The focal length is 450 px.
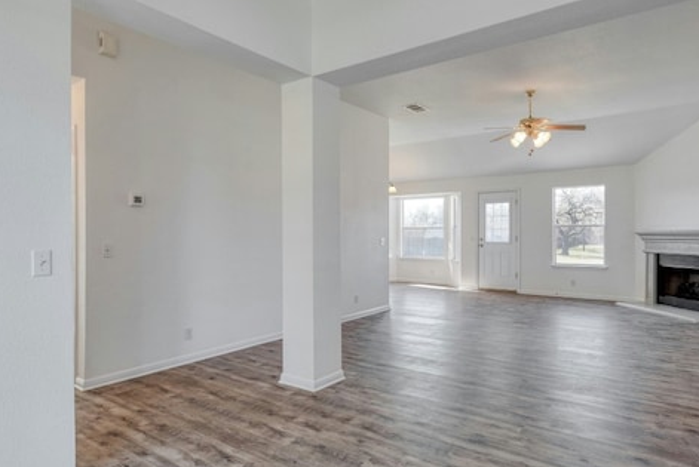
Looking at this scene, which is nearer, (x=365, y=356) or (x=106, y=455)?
(x=106, y=455)

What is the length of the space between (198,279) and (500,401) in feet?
9.58

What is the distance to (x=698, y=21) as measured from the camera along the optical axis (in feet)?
11.1

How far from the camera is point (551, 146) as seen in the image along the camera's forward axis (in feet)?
24.3

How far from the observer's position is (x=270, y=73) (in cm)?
344

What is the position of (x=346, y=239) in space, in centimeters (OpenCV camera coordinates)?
(-3, 8, 612)

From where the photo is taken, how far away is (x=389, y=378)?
3758 millimetres

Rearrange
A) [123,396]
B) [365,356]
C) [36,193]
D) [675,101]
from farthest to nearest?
[675,101]
[365,356]
[123,396]
[36,193]

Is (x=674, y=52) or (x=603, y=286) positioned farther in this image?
(x=603, y=286)

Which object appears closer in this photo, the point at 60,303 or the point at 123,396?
the point at 60,303

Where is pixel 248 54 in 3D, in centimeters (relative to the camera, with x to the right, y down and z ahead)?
(-68, -122, 309)

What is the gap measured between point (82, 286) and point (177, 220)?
96 centimetres

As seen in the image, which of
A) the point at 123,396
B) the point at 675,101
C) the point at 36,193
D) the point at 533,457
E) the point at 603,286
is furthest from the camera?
the point at 603,286

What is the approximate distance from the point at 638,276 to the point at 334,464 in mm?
7315

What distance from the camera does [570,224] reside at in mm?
8436

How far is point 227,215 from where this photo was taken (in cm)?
468

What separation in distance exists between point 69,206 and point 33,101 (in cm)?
48

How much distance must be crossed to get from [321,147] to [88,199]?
1.87 metres

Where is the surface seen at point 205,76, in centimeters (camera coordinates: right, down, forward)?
(-139, -154, 445)

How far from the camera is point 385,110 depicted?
621 centimetres

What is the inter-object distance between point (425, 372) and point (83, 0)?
3511 millimetres

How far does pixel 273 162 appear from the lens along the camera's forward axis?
205 inches

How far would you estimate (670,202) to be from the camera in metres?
6.71
